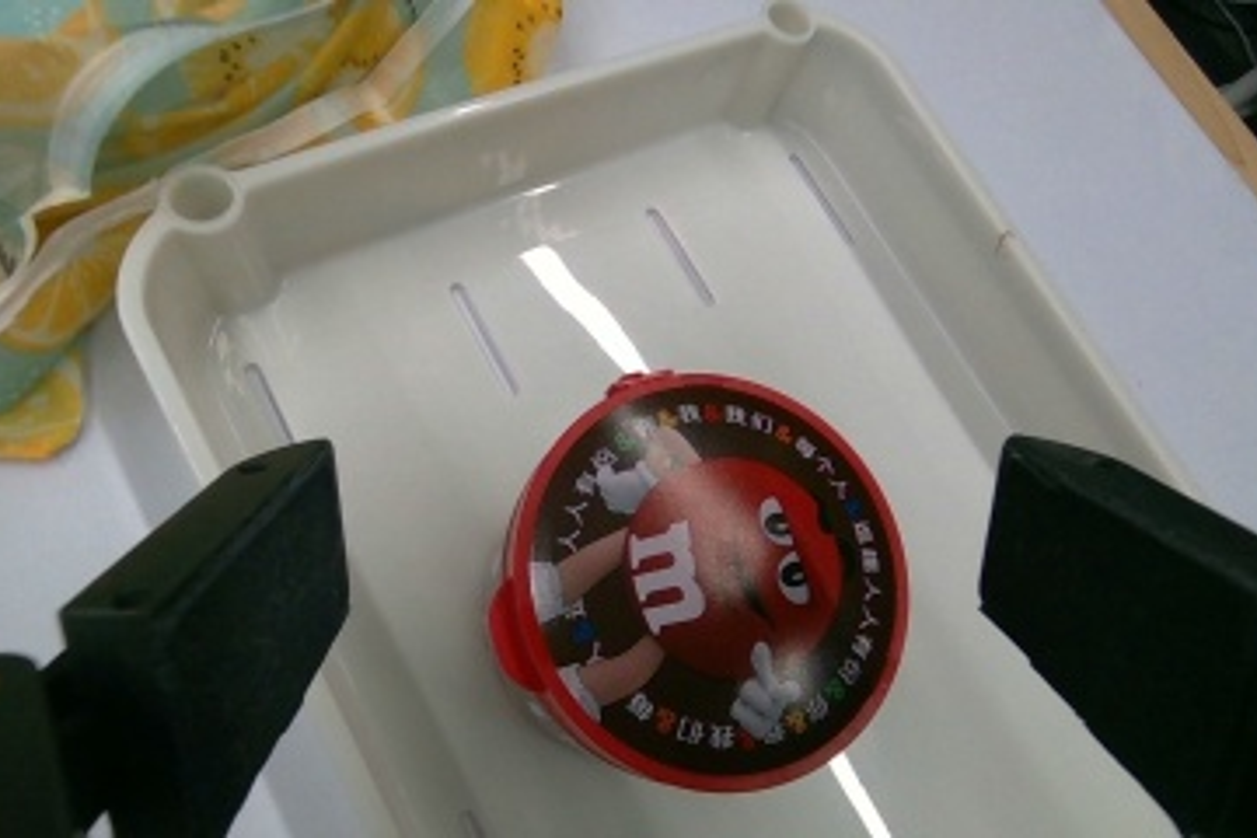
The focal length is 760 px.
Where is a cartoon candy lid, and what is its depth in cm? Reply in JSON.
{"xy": [696, 612], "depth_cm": 11.2}
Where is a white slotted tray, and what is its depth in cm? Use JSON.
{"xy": [703, 211], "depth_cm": 23.2}
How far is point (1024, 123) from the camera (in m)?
0.28
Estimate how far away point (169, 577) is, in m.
0.06
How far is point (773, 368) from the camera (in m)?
0.22
